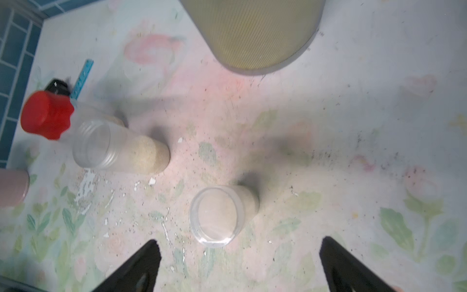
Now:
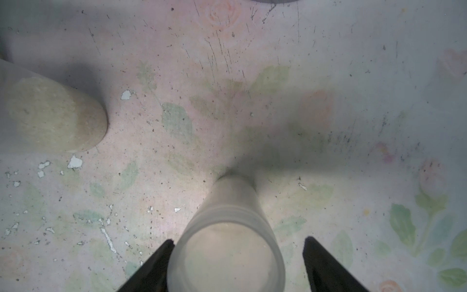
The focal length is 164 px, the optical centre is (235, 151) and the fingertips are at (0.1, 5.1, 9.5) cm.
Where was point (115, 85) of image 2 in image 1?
[174, 135]
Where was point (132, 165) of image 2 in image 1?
[181, 182]
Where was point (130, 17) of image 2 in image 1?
[184, 98]
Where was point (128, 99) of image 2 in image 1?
[181, 142]
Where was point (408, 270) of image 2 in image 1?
[413, 276]
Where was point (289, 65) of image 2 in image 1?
[277, 108]
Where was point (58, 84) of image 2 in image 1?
[149, 138]
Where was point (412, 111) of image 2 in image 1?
[384, 128]
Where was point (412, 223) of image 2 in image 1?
[406, 227]
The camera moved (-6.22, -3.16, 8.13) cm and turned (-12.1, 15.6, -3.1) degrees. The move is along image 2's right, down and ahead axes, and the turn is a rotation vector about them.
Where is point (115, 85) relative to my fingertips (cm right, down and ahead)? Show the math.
Same point in image 1: (174, 135)
Lens distortion: small
Without the rotation = (174, 135) rotated by (12.1, -15.6, 3.1) degrees = (113, 87)
Parallax in x = 113 - 115 = -2 px, too small to triangulate
Depth by eye ≈ 19.0 cm
Right of the camera ≈ -14.0 cm
Down from the camera ≈ -7.1 cm
Offset = (right, down, depth) - fingertips = (-14.0, -7.1, 19.0) - (0.1, 5.1, 9.5) = (-14.1, -12.2, 9.5) cm
Between the fingers? no
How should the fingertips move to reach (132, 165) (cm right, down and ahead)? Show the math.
Same point in image 1: (181, 182)
Lens distortion: small, but non-square pixels can throw off triangulation
Depth by eye ≈ 19.2 cm
Right of the camera = (x - centre x) * depth / focal length = (132 - 235) * 19.2 / 164 = -12.1 cm
Down from the camera = (y - centre y) * depth / focal length = (165 - 151) * 19.2 / 164 = 1.6 cm
Offset = (right, down, depth) - fingertips = (-12.1, 1.6, 19.2) - (0.1, 5.1, 9.5) = (-12.2, -3.5, 9.7) cm
Between the fingers? no
